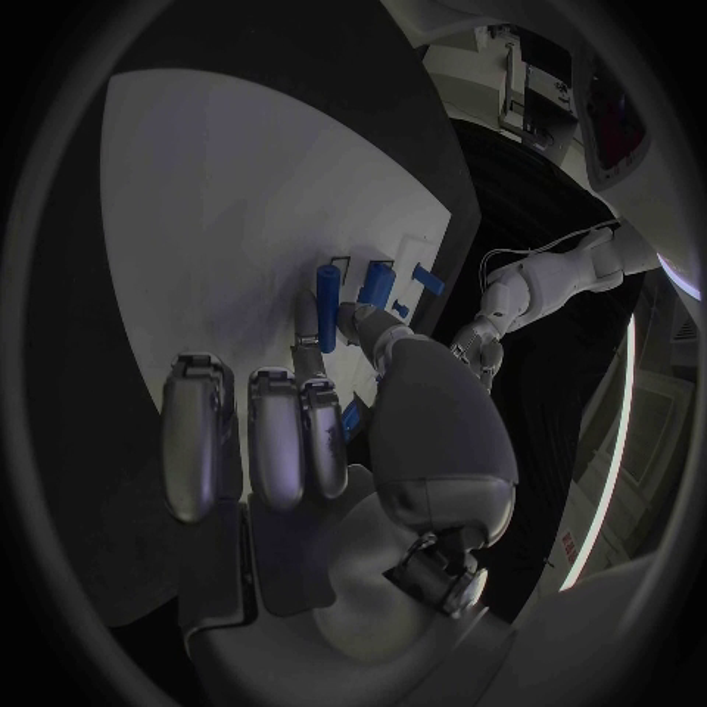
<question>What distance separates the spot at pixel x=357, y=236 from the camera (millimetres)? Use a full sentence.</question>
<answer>Measured from the camera, the spot at pixel x=357, y=236 is 151 mm away.</answer>
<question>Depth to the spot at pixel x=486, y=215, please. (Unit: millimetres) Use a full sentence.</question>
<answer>Along the camera's viewing axis, the spot at pixel x=486, y=215 is 934 mm out.</answer>
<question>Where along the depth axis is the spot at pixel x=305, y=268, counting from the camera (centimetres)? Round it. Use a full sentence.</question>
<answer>The camera sees the spot at pixel x=305, y=268 at a depth of 13 cm.</answer>
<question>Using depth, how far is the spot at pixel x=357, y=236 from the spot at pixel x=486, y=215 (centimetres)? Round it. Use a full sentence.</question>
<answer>In the real scene, the spot at pixel x=357, y=236 and the spot at pixel x=486, y=215 are separated by 129 cm, point to point.</answer>
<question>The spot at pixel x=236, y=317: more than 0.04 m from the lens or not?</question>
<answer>Yep</answer>
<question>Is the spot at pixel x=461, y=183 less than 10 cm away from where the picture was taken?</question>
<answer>Nope</answer>
